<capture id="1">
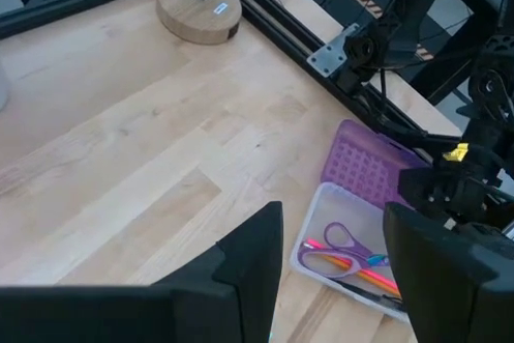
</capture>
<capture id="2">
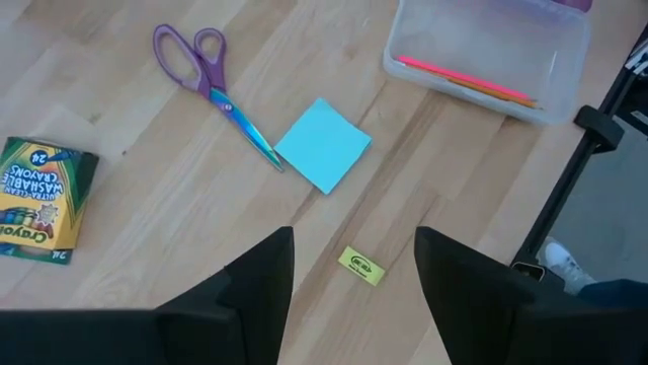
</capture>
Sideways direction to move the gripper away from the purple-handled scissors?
right

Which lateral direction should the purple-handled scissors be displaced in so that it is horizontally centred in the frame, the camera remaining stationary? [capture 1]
left

